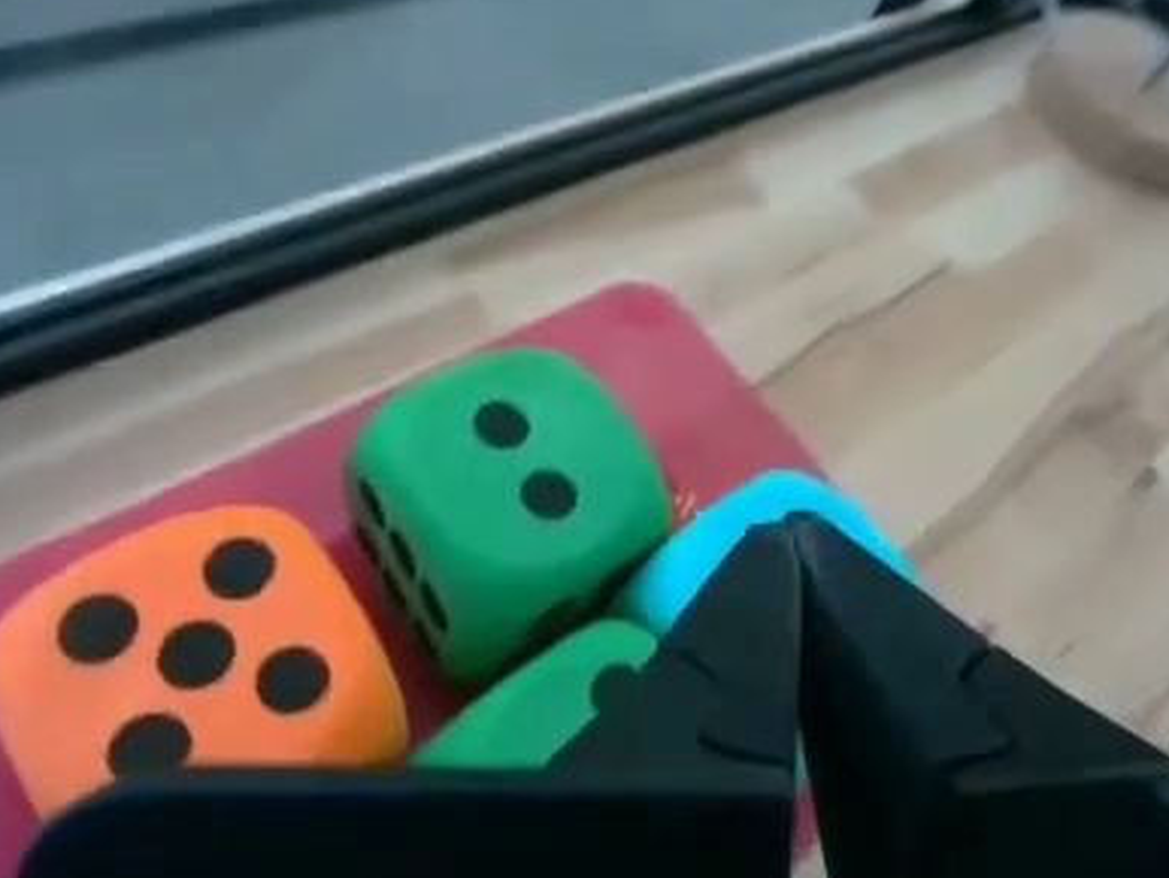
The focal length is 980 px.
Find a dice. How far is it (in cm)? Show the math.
Location: (504, 479)
Opposite edges: (382, 575), (625, 417)
Span in the image = √((625 - 382)² + (575 - 417)²) = 290 px
Actual span ≈ 8.9 cm
Distance = focal length · actual span / span in the image = 980 · 8.9 / 290 = 30.1 cm
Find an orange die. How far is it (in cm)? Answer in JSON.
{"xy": [189, 652], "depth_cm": 23.3}
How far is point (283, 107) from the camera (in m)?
1.62
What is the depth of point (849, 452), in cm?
43.8
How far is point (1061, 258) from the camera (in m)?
0.56
